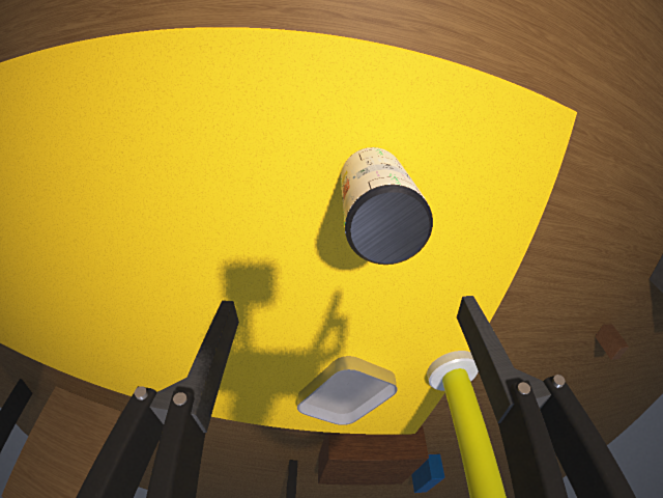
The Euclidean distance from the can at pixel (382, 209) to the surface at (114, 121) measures 31.7cm.
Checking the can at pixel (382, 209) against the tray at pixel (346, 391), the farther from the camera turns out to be the tray.
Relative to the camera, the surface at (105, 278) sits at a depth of 40.6cm.
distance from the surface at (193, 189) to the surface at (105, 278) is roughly 23.0cm
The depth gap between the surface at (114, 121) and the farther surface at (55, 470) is 92.3cm.
